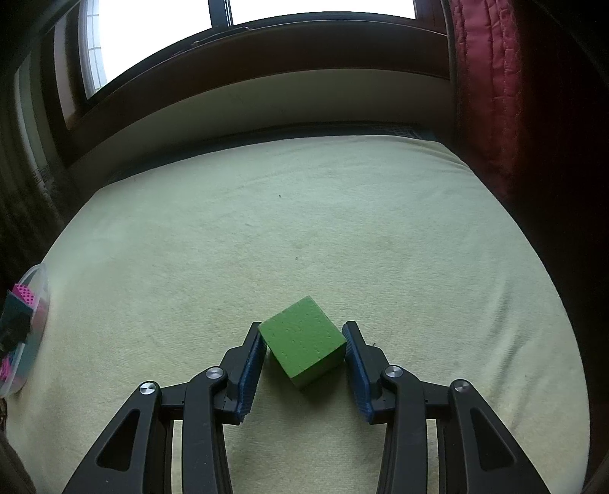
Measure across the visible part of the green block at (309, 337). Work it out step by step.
True size ≈ 3.1 cm
Edges: (276, 358), (332, 323)
Size in pixels = √((332 - 276)² + (358 - 323)²) = 66 px
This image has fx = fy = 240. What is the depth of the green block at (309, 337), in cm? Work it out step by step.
Distance from the camera = focal length × true size / size in pixels = 240 × 3.1 / 66 = 11.3 cm
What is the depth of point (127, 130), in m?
0.410
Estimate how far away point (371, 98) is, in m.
0.403
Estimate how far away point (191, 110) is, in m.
0.410
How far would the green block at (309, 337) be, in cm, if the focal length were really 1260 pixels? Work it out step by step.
Distance from the camera = focal length × true size / size in pixels = 1260 × 3.1 / 66 = 59.2 cm
